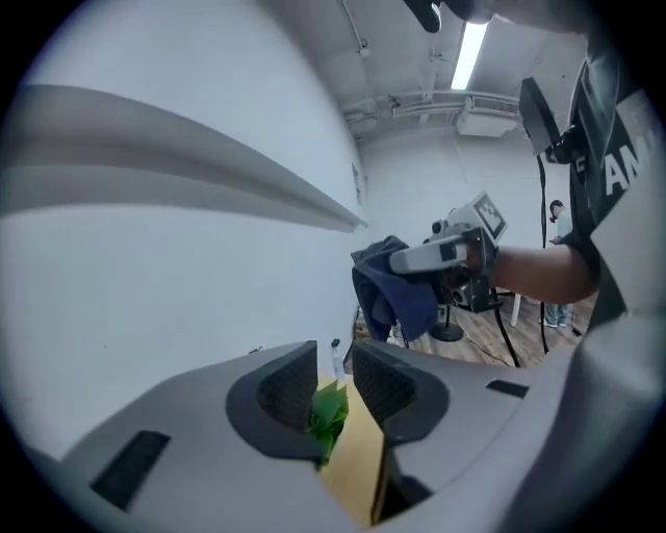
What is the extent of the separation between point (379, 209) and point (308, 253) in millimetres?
2200

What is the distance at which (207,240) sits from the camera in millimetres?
403

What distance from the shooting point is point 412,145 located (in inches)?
90.33

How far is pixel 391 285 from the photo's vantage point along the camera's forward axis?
167 mm

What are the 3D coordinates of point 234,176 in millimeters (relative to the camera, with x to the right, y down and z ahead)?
(-371, -338, 490)

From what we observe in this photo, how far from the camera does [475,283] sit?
162 mm

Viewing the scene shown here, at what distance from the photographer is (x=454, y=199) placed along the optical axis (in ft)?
6.925

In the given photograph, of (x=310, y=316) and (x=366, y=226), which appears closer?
(x=310, y=316)

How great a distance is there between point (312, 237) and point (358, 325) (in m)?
1.143

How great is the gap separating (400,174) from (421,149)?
2.151 ft

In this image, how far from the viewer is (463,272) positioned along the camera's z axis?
173mm

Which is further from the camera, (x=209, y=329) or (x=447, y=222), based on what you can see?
(x=209, y=329)

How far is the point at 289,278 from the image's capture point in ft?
2.610

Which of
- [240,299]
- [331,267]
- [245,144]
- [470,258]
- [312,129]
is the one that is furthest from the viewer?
[331,267]

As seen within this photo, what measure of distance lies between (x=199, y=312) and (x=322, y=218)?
107.9 cm

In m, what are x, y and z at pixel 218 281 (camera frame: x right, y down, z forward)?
(-0.363, 0.051, 0.432)

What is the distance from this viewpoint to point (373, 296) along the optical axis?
7.46 inches

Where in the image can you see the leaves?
[329,413]
